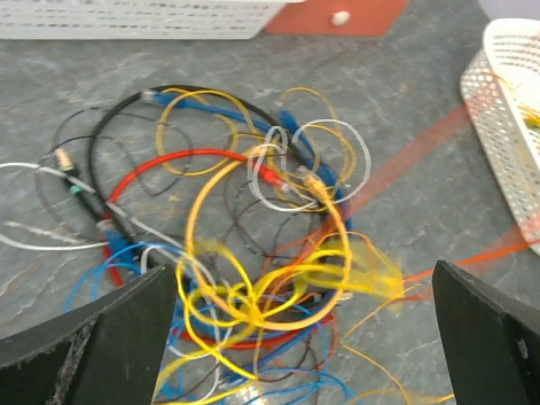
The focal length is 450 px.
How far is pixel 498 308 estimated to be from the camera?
0.319ft

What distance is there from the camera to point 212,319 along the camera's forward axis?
15.21 inches

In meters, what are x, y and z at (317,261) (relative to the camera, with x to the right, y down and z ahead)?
(0.048, 0.059, 0.450)

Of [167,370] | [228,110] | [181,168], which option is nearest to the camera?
[167,370]

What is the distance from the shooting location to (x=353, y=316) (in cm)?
44.6

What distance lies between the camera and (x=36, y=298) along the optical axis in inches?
14.60

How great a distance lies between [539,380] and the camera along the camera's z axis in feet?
0.25

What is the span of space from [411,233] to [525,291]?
17.3 centimetres

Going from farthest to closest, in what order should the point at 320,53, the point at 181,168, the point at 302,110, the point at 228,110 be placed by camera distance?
the point at 320,53 > the point at 302,110 > the point at 228,110 > the point at 181,168

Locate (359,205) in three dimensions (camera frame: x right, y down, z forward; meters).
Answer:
(0.101, 0.004, 0.503)

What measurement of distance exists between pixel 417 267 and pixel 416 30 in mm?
377

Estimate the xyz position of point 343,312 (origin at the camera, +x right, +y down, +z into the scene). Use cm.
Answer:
(7.4, 11.1, 44.4)

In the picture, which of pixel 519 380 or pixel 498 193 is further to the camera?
pixel 498 193

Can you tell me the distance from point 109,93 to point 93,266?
0.585ft

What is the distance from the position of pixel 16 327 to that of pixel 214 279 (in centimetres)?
15.7

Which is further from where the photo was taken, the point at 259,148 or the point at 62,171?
the point at 259,148

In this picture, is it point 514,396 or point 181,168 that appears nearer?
point 514,396

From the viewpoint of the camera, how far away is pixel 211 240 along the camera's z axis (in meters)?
0.43

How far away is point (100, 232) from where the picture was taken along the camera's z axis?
40.5 cm

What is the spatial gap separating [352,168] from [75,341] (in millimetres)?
458

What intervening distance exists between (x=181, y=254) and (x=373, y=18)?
1.323ft

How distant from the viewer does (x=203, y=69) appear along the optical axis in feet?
1.68

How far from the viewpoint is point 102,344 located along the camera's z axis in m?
0.10
